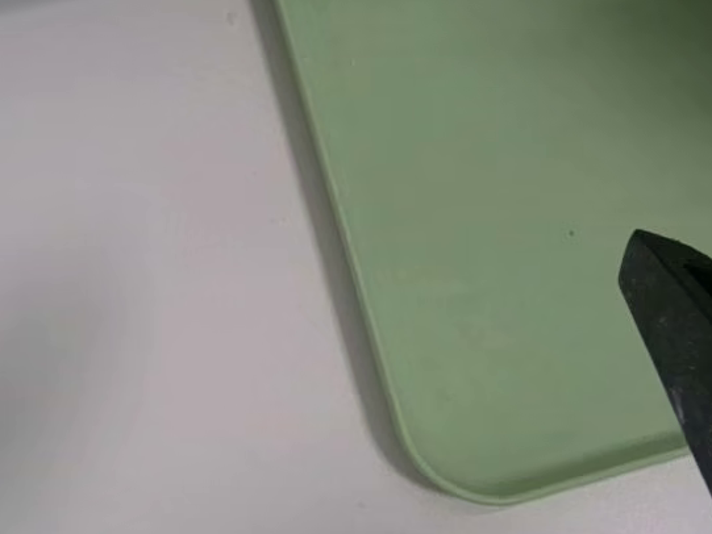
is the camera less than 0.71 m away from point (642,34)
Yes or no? Yes
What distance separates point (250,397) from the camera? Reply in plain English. 0.295 m from the camera.
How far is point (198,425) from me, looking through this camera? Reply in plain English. Approximately 0.289 m.
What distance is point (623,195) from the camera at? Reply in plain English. I'd say 0.339 m.
